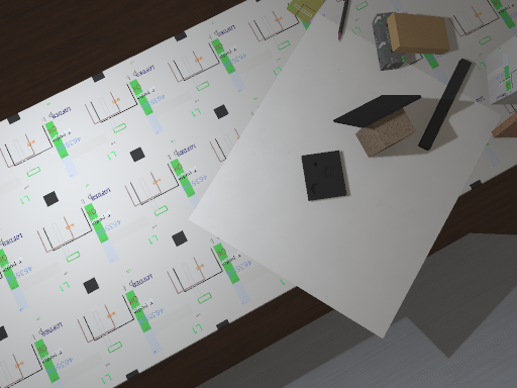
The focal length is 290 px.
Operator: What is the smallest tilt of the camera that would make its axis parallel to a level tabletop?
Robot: 84°
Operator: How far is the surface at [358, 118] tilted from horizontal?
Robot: 62°
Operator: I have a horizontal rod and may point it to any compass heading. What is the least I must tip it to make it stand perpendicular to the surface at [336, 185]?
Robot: 90°
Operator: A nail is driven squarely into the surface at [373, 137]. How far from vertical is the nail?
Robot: 89°
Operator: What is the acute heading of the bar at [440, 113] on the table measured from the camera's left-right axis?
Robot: 62°
